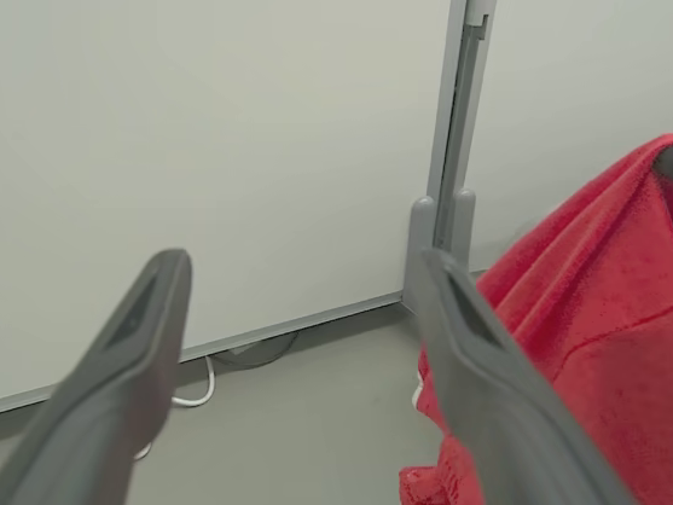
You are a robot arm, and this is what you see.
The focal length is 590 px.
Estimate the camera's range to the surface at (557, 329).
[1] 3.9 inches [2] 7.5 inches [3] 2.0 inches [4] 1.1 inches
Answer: [2] 7.5 inches
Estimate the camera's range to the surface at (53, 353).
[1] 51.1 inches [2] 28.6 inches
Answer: [2] 28.6 inches
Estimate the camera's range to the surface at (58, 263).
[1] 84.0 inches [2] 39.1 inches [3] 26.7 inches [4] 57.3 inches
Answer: [3] 26.7 inches
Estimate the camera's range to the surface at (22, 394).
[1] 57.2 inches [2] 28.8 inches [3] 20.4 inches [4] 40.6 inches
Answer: [2] 28.8 inches
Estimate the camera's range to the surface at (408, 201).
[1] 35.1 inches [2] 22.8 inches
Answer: [1] 35.1 inches
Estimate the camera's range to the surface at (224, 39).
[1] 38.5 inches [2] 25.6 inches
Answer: [2] 25.6 inches
